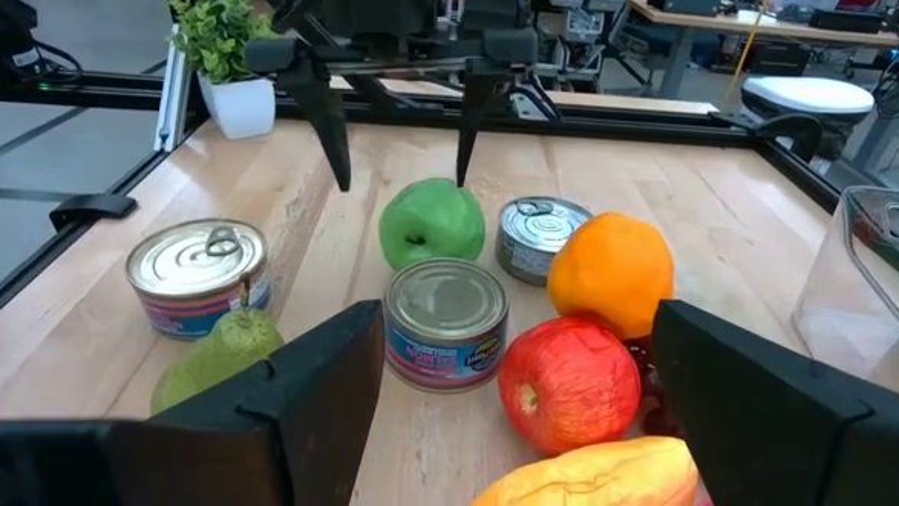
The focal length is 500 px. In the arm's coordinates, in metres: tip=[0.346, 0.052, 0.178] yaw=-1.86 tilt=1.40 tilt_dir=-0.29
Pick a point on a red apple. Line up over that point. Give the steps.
Red apple: at (572, 384)
Spot straight below the gripper: below the picture
Error right in the picture ~ 0.045 m
Error up in the picture ~ 0.087 m
Picture right, in the arm's axes = (cos(yaw), sin(yaw)) = (cos(-1.86), sin(-1.86)) = (-0.285, -0.958)
Picture up, in the arm's axes = (-sin(yaw), cos(yaw)) = (0.958, -0.285)
Move = error right * picture right + error up * picture up = 0.045 * (-0.285, -0.958) + 0.087 * (0.958, -0.285) = (0.071, -0.068) m
Target = tip + move = (0.346, 0.052) + (0.071, -0.068) = (0.417, -0.016) m
Length of the move = sqrt(0.071**2 + (-0.068)**2) = 0.098 m
Already lined up (within 0.02 m)? 0.098 >= 0.02, so no
